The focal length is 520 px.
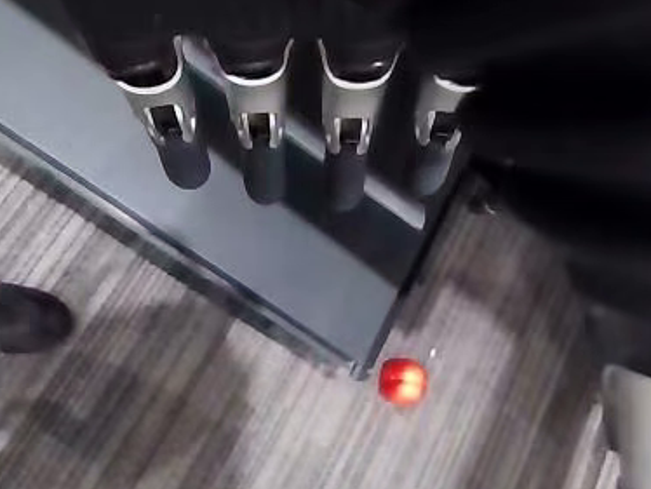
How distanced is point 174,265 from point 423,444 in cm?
40.0

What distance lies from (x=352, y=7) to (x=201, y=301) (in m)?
0.567

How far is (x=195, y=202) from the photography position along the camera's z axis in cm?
49.0

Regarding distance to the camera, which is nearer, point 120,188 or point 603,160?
point 603,160

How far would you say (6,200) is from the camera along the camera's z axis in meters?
0.562

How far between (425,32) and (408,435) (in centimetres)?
68.7

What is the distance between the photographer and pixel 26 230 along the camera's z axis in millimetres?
564

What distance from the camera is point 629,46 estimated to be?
2.26 inches

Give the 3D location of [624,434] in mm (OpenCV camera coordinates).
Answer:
(67, 42, 115)

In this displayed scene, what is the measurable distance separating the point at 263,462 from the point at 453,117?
1.862ft

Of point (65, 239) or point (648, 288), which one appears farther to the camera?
point (65, 239)

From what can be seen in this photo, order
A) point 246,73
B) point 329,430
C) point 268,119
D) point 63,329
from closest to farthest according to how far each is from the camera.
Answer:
point 246,73 < point 268,119 < point 63,329 < point 329,430

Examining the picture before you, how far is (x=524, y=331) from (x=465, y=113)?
0.782m

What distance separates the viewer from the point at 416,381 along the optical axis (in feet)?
2.144

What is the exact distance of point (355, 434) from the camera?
0.660 m

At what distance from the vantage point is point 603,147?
66mm

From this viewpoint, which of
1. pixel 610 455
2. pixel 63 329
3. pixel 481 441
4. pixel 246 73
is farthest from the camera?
pixel 610 455

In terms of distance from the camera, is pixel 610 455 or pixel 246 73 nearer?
pixel 246 73

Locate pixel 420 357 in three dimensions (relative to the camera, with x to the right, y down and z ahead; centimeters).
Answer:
(13.2, 15.6, 71.8)

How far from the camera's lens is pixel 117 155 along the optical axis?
470 mm

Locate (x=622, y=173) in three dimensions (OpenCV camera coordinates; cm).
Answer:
(3.6, -0.8, 6.7)

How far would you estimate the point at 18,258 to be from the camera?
1.819 feet

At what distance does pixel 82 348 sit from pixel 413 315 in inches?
16.33
